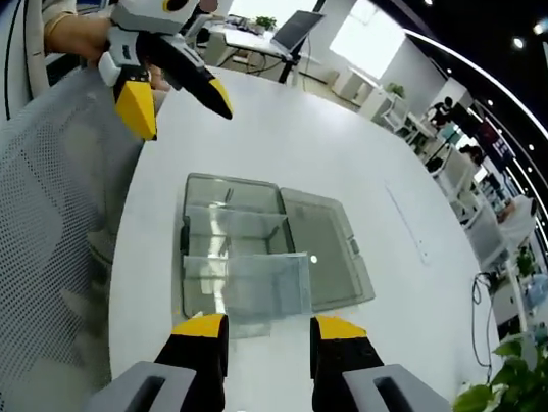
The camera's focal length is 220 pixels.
Query: Is the separation between the box at 249,241 and the camera under 60 cm? Return a boolean.
Result: True
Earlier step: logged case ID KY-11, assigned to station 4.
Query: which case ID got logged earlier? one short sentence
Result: The logged case ID was KY-11.
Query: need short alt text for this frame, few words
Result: Yellow-tipped grippers around a clear plastic case
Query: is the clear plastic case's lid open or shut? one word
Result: Open
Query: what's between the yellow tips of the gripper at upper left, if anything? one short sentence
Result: Nothing is visible between its tips.
